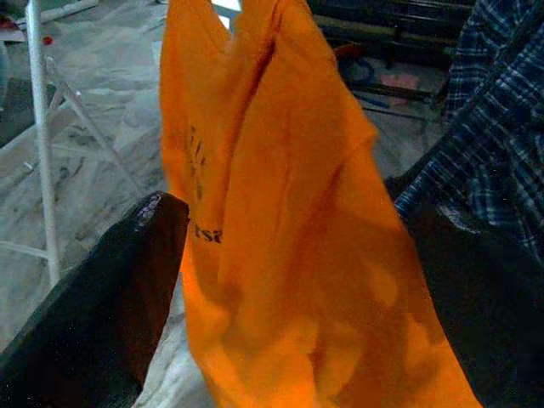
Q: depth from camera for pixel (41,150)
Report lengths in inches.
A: That's 24.2 in.
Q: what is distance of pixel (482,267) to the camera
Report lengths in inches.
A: Looks like 2.7 in.
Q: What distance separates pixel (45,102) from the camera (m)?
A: Somewhere near 0.595 m.
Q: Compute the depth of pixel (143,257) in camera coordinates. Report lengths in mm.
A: Depth: 70 mm.
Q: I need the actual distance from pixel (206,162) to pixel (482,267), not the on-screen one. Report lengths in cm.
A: About 18.5 cm, straight-line.
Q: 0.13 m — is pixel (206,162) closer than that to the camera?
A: No
